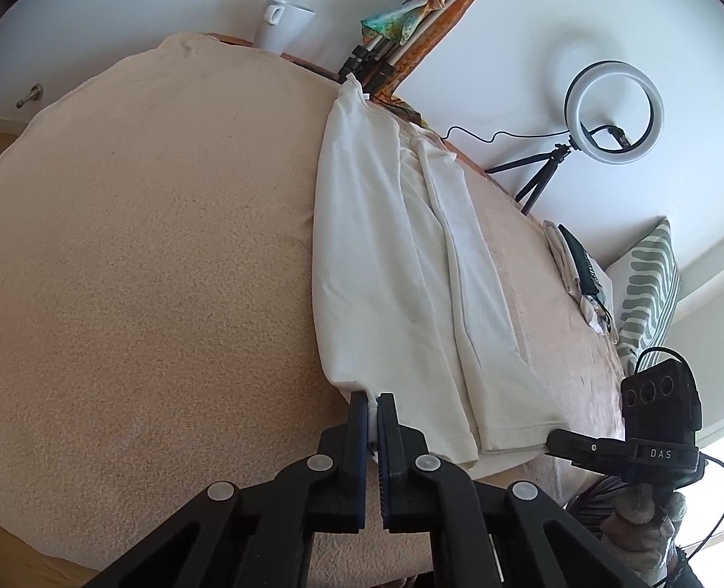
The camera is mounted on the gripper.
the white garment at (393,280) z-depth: 21cm
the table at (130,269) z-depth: 12cm
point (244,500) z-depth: 6cm
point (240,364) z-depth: 13cm
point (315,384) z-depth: 15cm
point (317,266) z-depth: 18cm
